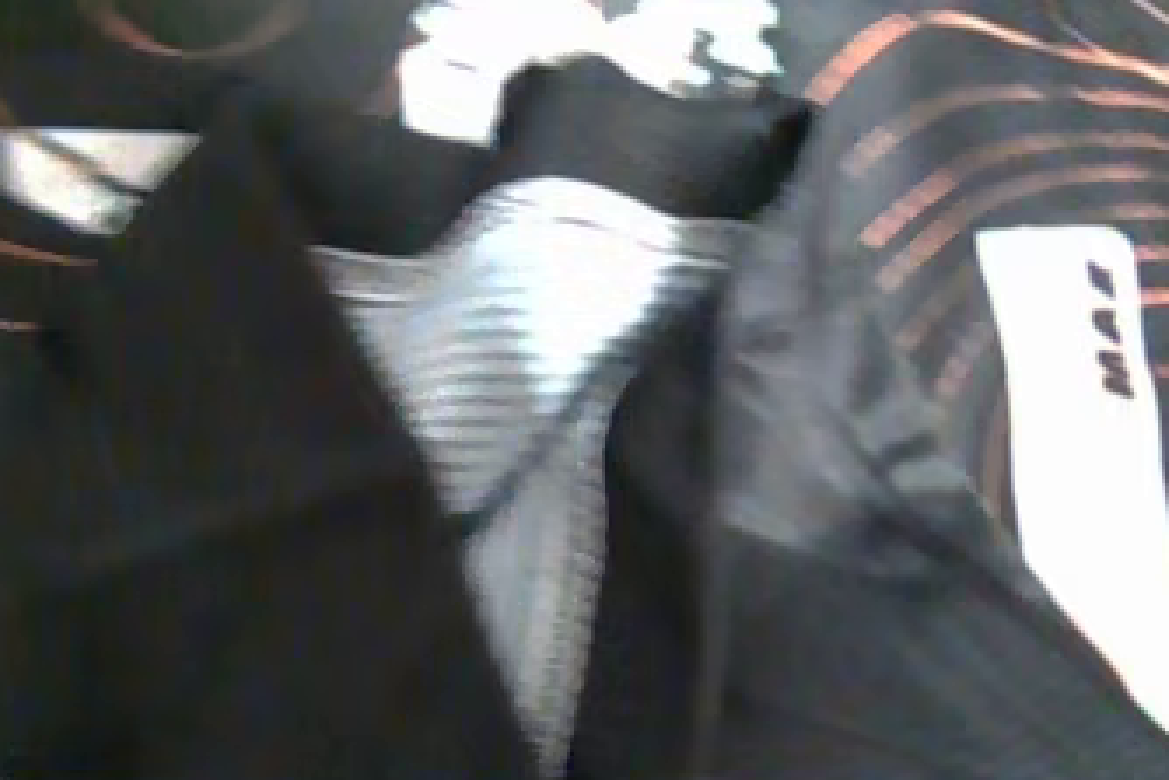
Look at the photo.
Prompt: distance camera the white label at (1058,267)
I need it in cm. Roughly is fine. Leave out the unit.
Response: 16

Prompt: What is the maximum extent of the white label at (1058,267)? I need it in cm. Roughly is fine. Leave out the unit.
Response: 6

